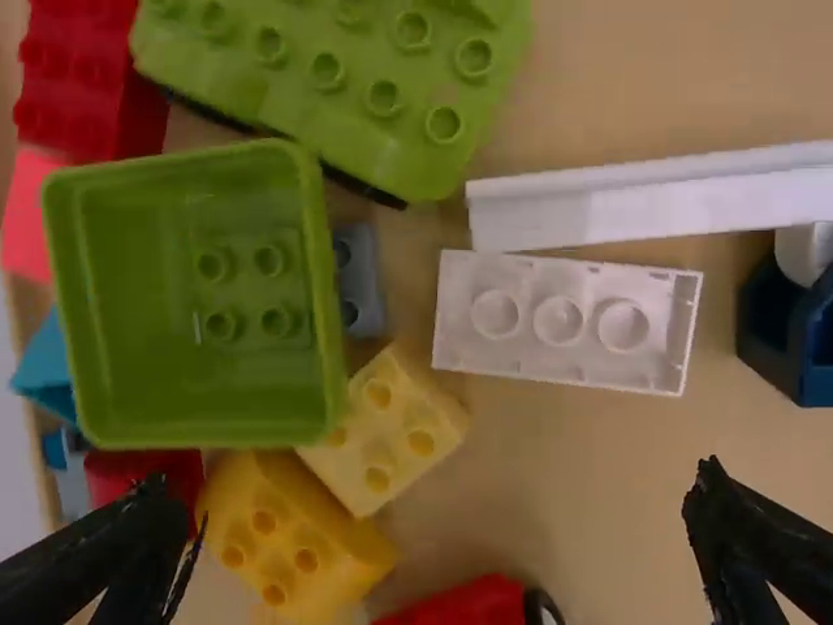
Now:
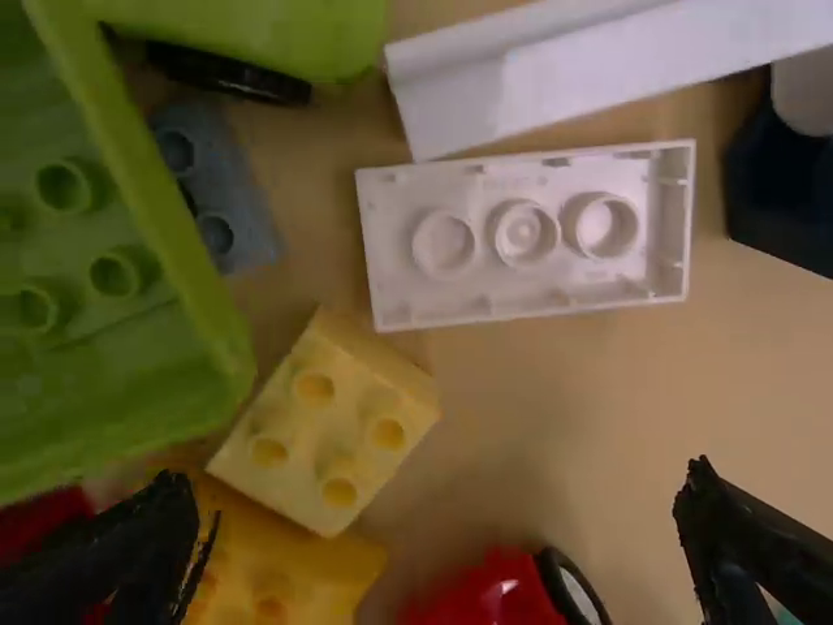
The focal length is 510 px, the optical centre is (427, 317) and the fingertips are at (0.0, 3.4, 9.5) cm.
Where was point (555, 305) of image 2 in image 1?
[572, 377]
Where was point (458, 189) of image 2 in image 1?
[513, 276]
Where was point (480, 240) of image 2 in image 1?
[523, 316]
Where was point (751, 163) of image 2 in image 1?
[754, 300]
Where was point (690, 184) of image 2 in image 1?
[695, 306]
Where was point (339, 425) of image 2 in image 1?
[388, 427]
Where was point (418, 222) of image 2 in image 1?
[479, 293]
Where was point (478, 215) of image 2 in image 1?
[524, 298]
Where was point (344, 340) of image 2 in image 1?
[407, 366]
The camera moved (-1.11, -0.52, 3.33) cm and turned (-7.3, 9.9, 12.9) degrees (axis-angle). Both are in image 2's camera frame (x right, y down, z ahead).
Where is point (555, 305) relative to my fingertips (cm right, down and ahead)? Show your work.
In image 1: (572, 377)
Lens distortion: small
Without the rotation = (572, 377) rotated by (7.3, -9.9, -12.9) degrees = (483, 288)
Parallax in x = 483 - 555 = -72 px
Pixels from centre = 483 - 427 = 56 px
Depth = (focal length * move right - pixels from centre * move ahead) / parallax = (510 * (-1.11) - 56 * 3.33) / (-72) = (-566.1 - 186.48) / (-72) = -752.58 / (-72) = 10.5 cm
Right of the camera = (x - centre x) * depth / focal length = (555 - 427) * 10.5 / 510 = 2.6 cm
Down from the camera = (y - centre y) * depth / focal length = (305 - 317) * 10.5 / 510 = -0.2 cm
From the fingertips = (right, down, depth) - fingertips = (2.6, -0.2, 10.5) - (0.0, 3.4, 9.5) = (2.6, -3.6, 1.0) cm
If I closed now, would that point be between the fingertips? no
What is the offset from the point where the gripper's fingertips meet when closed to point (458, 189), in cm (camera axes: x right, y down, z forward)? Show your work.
In image 1: (513, 276)
Lens distortion: small
Without the rotation = (513, 276) rotated by (7.3, -9.9, -12.9) degrees = (407, 202)
Parallax in x = 407 - 458 = -51 px
Pixels from centre = 407 - 427 = -20 px
Depth = (focal length * move right - pixels from centre * move ahead) / parallax = (510 * (-1.11) - (-20) * 3.33) / (-51) = (-566.1 - (-66.6)) / (-51) = -499.5 / (-51) = 9.8 cm
Right of the camera = (x - centre x) * depth / focal length = (458 - 427) * 9.8 / 510 = 0.6 cm
Down from the camera = (y - centre y) * depth / focal length = (189 - 317) * 9.8 / 510 = -2.5 cm
From the fingertips = (right, down, depth) - fingertips = (0.6, -2.5, 9.8) - (0.0, 3.4, 9.5) = (0.6, -5.9, 0.3) cm
If I closed now, would that point be between the fingertips? no
